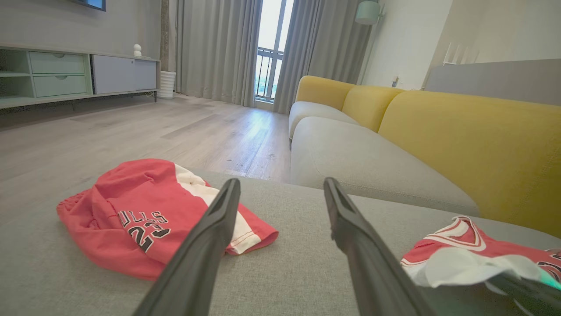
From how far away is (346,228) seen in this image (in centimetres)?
7.7

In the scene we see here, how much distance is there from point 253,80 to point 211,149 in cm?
234.5

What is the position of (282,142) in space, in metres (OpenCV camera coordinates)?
(0.017, -0.239, 2.051)

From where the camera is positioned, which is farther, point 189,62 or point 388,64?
point 189,62

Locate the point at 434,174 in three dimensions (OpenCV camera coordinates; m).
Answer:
(0.569, 0.027, 0.778)

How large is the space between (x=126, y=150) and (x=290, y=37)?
9.682 ft

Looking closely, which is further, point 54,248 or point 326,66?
point 326,66

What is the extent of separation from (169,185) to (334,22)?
145.81 inches

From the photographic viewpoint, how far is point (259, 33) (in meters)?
3.29

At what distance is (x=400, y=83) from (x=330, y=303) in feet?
7.64

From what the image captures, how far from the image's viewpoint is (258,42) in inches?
131.18

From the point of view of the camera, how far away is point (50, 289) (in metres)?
0.17

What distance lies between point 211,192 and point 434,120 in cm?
113.7

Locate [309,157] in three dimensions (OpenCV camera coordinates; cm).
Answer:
(10.6, -3.5, 78.2)

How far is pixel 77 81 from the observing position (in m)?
1.57

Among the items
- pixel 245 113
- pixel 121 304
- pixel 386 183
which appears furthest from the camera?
pixel 245 113

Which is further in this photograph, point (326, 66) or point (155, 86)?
point (326, 66)

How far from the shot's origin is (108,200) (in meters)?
0.25

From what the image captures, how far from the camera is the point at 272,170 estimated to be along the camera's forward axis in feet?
4.62

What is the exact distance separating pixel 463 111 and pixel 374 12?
2.48 metres

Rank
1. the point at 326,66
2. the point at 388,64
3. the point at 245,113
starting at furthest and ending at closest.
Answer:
1. the point at 326,66
2. the point at 245,113
3. the point at 388,64

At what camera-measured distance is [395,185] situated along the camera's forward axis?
2.104 ft

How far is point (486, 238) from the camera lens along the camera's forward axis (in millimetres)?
340
